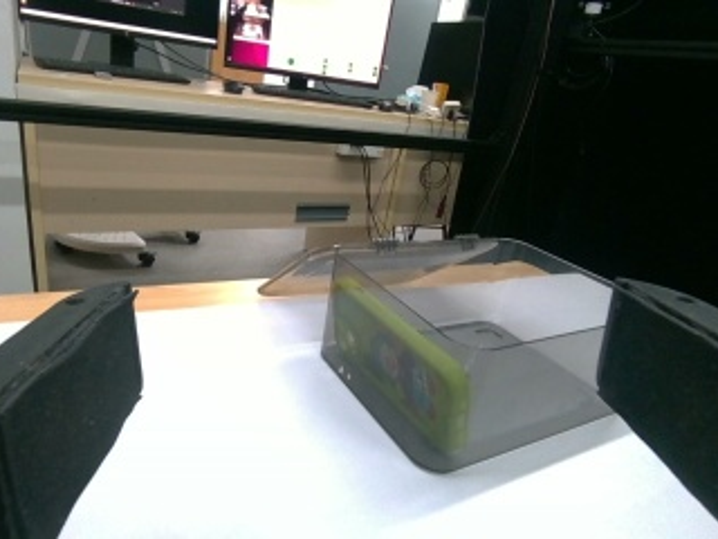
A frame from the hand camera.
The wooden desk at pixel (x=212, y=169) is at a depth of 1.47 m.
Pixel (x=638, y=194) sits 1.47 m from the camera.
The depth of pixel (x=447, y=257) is 0.49 m.
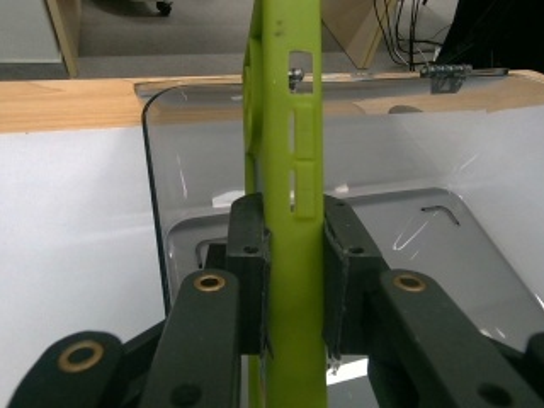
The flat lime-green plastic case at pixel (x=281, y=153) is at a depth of 0.09 m.
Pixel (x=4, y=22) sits 1.09 m from the camera.
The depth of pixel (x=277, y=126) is 0.09 m.
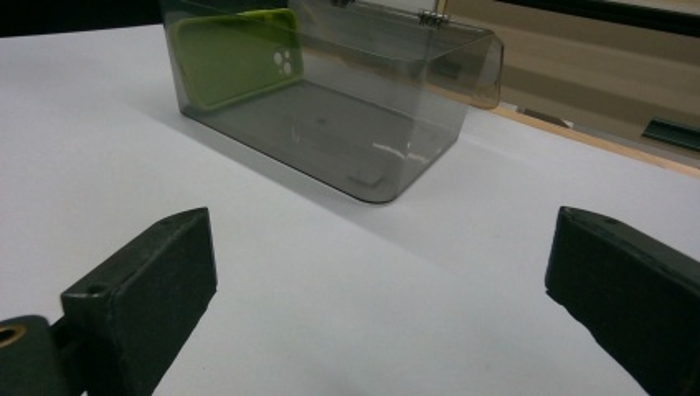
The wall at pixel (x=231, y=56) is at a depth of 0.25 m.
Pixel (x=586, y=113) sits 1.27 m from the camera.
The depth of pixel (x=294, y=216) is 0.23 m.
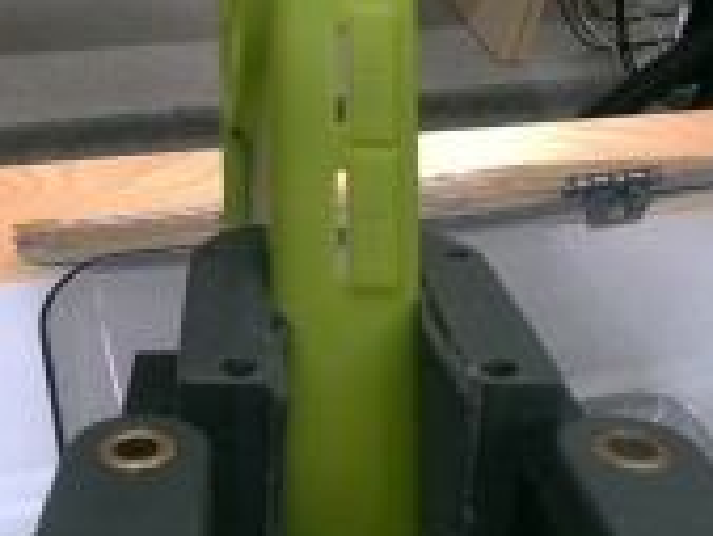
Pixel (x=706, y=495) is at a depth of 0.07 m.
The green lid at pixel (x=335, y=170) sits 0.09 m from the camera.
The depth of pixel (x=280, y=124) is 0.09 m.
